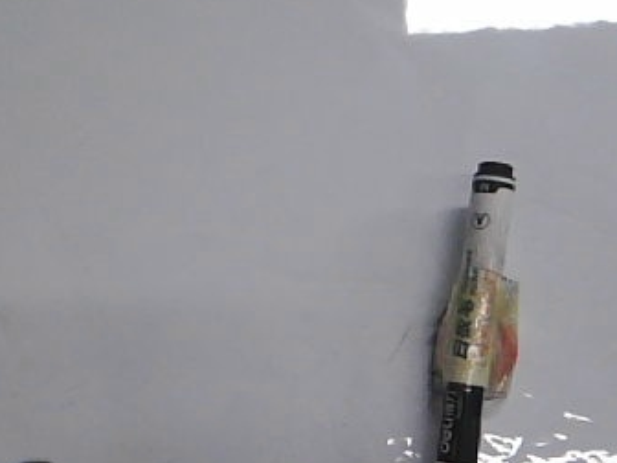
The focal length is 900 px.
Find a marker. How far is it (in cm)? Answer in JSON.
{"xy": [467, 357], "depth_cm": 31.4}
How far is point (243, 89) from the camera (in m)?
0.355
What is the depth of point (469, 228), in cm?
32.2
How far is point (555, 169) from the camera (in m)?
0.350
